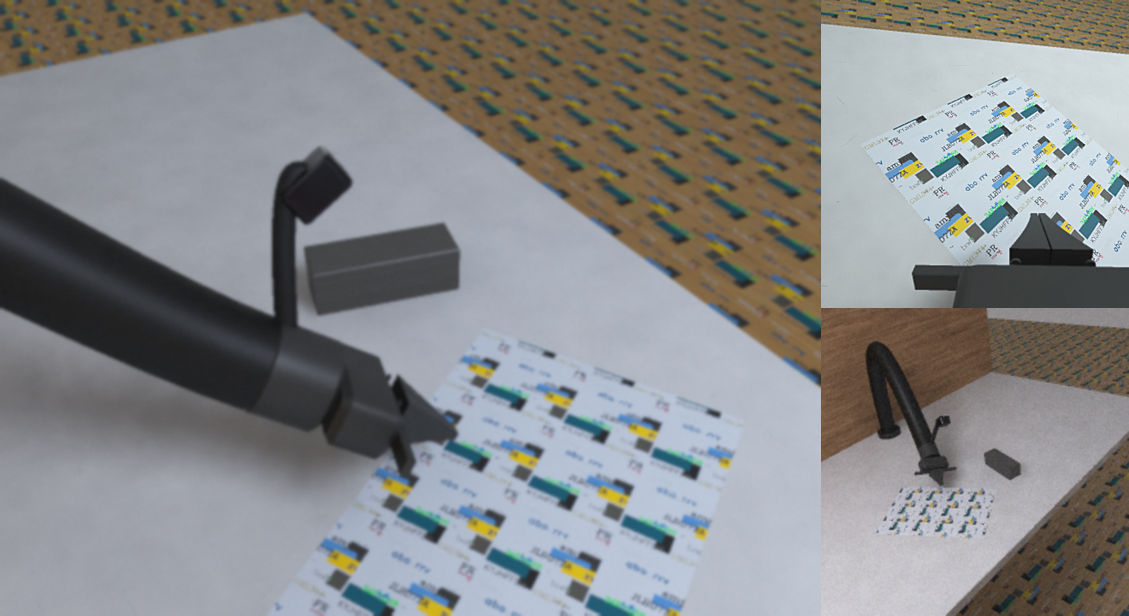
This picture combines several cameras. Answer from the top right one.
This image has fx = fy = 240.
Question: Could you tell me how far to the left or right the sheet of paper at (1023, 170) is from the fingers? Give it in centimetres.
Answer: left: 0.5

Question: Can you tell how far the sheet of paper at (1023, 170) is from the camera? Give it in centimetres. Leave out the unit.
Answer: 23.6

